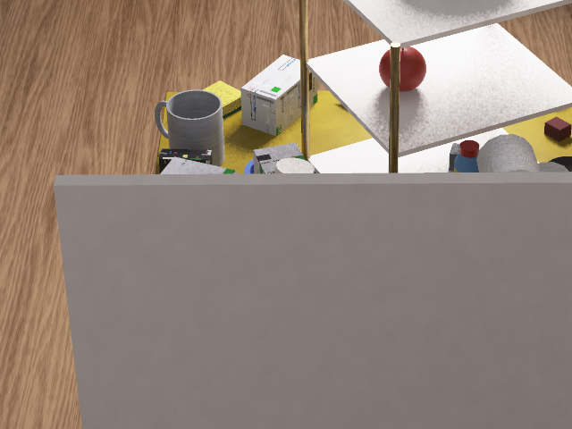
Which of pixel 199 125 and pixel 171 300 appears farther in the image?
pixel 199 125

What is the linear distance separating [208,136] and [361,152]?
0.827 ft

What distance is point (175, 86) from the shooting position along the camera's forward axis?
172.52 inches

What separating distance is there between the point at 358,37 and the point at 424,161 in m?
1.735

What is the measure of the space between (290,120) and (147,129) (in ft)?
4.291

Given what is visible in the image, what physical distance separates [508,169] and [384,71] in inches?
14.68

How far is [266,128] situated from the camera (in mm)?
2945

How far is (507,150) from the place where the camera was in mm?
2389

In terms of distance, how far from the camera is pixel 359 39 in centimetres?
454.5

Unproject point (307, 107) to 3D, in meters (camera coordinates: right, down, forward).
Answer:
(0.033, -0.168, 2.815)

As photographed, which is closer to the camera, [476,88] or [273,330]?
[273,330]

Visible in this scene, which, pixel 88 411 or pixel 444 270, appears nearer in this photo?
pixel 444 270

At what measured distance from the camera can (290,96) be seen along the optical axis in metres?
2.942

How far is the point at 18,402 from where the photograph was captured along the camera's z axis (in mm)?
3455

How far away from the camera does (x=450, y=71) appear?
2.737 metres

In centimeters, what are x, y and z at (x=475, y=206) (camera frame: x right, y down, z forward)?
(20.1, -0.8, 190.6)

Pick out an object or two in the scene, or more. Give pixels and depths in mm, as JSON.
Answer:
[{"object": "block", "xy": [558, 129], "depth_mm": 2902}, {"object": "mug", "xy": [194, 122], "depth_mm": 2803}]

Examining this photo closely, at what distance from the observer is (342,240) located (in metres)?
1.936
